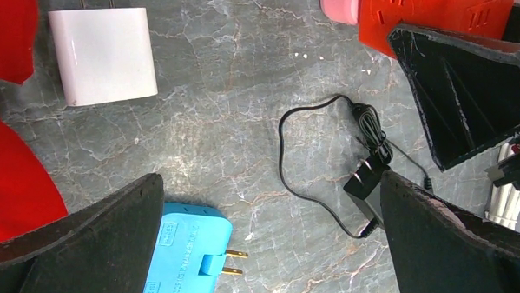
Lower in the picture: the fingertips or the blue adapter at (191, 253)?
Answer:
the blue adapter at (191, 253)
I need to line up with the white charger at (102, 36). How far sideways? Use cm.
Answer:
left 7.5 centimeters
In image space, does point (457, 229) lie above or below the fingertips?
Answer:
below
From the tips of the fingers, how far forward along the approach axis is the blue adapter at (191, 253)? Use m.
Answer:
0.008 meters
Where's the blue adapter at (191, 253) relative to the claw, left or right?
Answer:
left
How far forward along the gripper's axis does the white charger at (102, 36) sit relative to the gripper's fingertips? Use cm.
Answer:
6.0 centimeters
